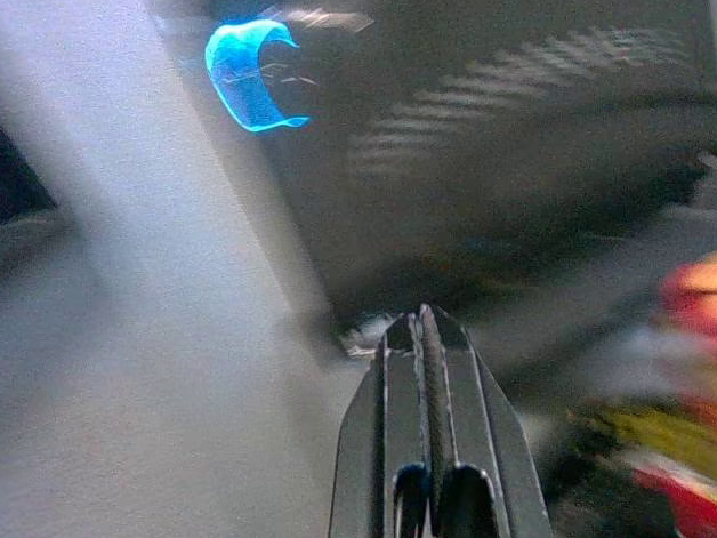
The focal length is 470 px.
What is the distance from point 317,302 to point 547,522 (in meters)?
0.27

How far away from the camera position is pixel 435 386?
82 millimetres

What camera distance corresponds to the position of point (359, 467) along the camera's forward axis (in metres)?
0.07

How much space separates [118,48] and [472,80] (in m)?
0.29

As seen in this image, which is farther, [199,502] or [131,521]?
[199,502]

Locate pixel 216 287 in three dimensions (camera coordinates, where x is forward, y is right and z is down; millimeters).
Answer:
(465, -143, 18)

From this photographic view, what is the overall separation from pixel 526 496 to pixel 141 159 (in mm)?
425

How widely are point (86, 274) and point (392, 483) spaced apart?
371 millimetres

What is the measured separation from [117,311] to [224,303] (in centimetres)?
10.8

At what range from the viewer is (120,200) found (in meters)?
0.41

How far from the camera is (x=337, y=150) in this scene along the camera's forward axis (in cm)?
31.5

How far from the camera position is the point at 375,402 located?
3.24 inches

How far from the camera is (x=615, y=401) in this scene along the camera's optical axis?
450 millimetres

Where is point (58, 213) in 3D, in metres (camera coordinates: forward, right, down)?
(0.363, -0.238, -0.044)

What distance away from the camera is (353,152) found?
1.048 ft

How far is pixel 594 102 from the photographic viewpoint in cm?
37.1

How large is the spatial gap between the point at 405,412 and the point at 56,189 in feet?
1.30

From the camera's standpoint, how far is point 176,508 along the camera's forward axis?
1.096 feet

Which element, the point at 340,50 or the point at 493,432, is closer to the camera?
the point at 493,432

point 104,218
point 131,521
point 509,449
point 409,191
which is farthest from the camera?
point 104,218

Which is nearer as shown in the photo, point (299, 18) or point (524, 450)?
point (524, 450)

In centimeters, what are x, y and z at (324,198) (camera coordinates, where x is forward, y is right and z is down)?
(31.9, -2.3, -4.9)

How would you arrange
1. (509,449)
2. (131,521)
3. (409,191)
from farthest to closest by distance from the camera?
(409,191) > (131,521) > (509,449)
